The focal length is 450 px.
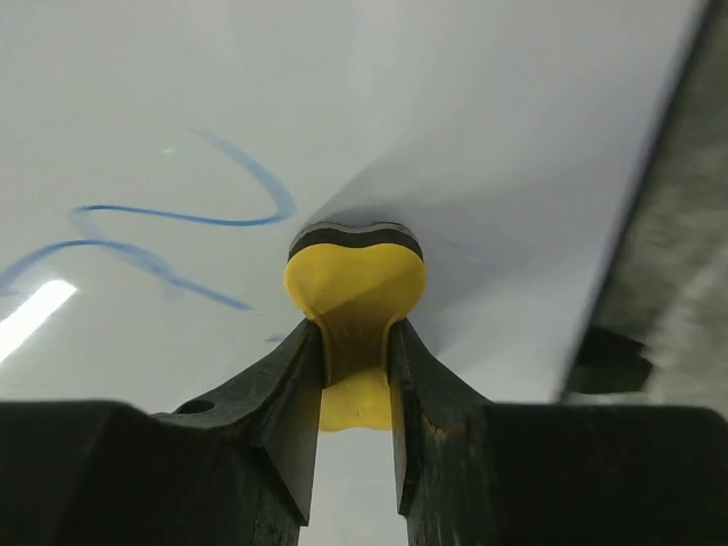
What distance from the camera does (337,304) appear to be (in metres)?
0.127

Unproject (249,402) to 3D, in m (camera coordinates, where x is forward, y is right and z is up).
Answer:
(0.079, -0.022, -0.023)

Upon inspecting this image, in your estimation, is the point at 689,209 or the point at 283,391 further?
the point at 689,209

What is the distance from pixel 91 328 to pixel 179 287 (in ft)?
0.126

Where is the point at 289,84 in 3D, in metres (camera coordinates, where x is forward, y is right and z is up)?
(0.118, -0.022, 0.049)

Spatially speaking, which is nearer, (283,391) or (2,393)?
(283,391)

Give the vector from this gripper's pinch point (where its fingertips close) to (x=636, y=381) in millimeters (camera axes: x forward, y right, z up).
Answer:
(36, 115, -28)

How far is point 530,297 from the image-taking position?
160 mm

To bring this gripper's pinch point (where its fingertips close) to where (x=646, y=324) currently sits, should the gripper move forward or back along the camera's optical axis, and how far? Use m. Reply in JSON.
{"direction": "forward", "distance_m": 0.030}

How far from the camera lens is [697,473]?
0.100 ft

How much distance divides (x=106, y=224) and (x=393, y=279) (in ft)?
0.286

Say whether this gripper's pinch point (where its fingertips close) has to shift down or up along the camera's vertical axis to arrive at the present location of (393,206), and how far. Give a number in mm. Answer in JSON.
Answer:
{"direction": "up", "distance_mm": 38}

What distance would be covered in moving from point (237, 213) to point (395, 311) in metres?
0.055

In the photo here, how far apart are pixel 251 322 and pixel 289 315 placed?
0.54 inches

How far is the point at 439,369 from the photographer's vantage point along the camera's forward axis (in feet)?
0.322

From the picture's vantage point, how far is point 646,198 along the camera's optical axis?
0.163 meters

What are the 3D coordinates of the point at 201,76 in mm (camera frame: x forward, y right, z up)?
(117, -45, 51)

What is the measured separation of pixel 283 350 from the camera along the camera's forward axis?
0.111m

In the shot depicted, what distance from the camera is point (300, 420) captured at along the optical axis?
9.9 cm

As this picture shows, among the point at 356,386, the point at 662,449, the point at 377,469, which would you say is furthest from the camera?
the point at 377,469

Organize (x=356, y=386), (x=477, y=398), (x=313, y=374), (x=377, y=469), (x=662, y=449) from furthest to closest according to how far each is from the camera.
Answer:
(x=377, y=469), (x=356, y=386), (x=313, y=374), (x=477, y=398), (x=662, y=449)

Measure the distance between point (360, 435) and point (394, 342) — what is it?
3.04 inches

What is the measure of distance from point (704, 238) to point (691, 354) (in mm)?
48

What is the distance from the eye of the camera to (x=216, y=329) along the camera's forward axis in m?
0.154

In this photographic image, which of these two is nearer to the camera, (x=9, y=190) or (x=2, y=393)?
(x=9, y=190)

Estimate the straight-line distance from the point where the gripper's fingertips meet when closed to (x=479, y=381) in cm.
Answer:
5.9

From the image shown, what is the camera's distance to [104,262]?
0.455 ft
